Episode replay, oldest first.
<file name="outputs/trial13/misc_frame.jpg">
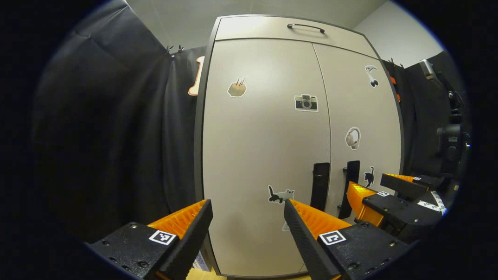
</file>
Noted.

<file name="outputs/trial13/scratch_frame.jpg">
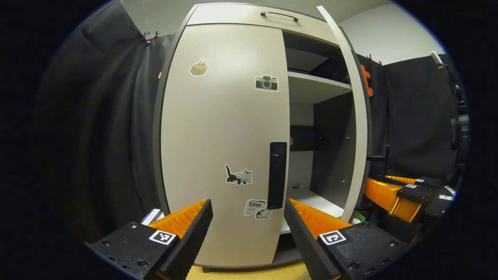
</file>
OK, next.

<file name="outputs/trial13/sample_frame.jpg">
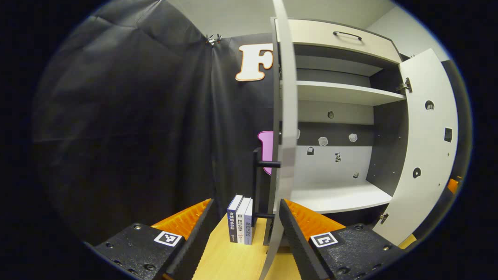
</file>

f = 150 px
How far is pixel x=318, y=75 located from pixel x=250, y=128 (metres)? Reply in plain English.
The distance from pixel x=318, y=75 to pixel x=250, y=128 is 0.459 metres.
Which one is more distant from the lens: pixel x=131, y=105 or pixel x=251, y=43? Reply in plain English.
Of pixel x=131, y=105 and pixel x=251, y=43, the one with the larger depth is pixel x=251, y=43.
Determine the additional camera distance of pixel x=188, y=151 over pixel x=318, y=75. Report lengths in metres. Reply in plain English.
Pixel x=188, y=151 sits deeper in the scene than pixel x=318, y=75, by 0.281 metres.
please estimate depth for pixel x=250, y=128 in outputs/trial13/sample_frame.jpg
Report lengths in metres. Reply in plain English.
From the lens, pixel x=250, y=128 in outputs/trial13/sample_frame.jpg is about 0.792 metres away.
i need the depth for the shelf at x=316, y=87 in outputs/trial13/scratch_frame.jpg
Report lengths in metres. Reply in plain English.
The photo places the shelf at x=316, y=87 in outputs/trial13/scratch_frame.jpg at a depth of 0.386 metres.
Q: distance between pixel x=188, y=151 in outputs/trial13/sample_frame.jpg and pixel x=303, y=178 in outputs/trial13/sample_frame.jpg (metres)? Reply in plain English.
The distance from pixel x=188, y=151 in outputs/trial13/sample_frame.jpg to pixel x=303, y=178 in outputs/trial13/sample_frame.jpg is 0.625 metres.
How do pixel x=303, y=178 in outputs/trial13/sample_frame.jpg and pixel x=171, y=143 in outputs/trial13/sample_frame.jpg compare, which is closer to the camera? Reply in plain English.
Comparing how far pixel x=303, y=178 in outputs/trial13/sample_frame.jpg and pixel x=171, y=143 in outputs/trial13/sample_frame.jpg are from the camera, the nearer is pixel x=303, y=178 in outputs/trial13/sample_frame.jpg.
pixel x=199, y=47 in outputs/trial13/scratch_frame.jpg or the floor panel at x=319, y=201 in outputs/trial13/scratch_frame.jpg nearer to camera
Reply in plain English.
Of pixel x=199, y=47 in outputs/trial13/scratch_frame.jpg and the floor panel at x=319, y=201 in outputs/trial13/scratch_frame.jpg, the shallower in depth is pixel x=199, y=47 in outputs/trial13/scratch_frame.jpg.
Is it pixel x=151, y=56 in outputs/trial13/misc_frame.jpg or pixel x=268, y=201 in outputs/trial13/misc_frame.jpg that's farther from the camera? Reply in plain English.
Ranking pixel x=151, y=56 in outputs/trial13/misc_frame.jpg and pixel x=268, y=201 in outputs/trial13/misc_frame.jpg by depth, the farther comes out as pixel x=151, y=56 in outputs/trial13/misc_frame.jpg.
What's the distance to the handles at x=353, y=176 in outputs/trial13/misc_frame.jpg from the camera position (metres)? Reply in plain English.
The handles at x=353, y=176 in outputs/trial13/misc_frame.jpg is at a depth of 0.212 metres.
